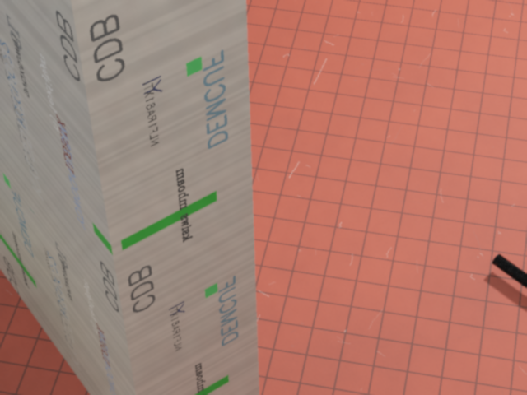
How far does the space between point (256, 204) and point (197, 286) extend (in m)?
0.17

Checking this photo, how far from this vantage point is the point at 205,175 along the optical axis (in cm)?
42.5

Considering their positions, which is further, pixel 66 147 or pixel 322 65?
pixel 322 65

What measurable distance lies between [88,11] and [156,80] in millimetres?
40

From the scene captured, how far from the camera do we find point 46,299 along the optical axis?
54.6cm

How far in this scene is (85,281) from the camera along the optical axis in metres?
0.47

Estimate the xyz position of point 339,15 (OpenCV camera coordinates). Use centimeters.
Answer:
(4.2, -10.0, 71.8)

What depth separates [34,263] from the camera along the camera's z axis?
0.53m

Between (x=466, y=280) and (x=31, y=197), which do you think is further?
(x=466, y=280)

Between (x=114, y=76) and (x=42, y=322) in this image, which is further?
(x=42, y=322)

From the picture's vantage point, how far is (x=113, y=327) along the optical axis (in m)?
0.47

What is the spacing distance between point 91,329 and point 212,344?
0.05 meters

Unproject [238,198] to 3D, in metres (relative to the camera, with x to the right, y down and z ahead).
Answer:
(-0.009, 0.000, 0.444)

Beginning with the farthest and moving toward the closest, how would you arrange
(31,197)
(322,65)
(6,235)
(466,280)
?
(322,65)
(466,280)
(6,235)
(31,197)

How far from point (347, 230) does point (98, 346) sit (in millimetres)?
160

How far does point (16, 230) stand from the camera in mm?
533

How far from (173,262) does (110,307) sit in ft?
0.10

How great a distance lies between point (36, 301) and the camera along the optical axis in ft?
1.86

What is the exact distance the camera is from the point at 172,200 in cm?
42.3

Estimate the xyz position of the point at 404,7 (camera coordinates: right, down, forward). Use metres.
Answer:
(0.078, -0.105, 0.721)

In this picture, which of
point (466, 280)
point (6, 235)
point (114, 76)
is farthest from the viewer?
point (466, 280)

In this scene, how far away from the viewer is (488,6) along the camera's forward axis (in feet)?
2.36

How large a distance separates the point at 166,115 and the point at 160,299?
8.6cm
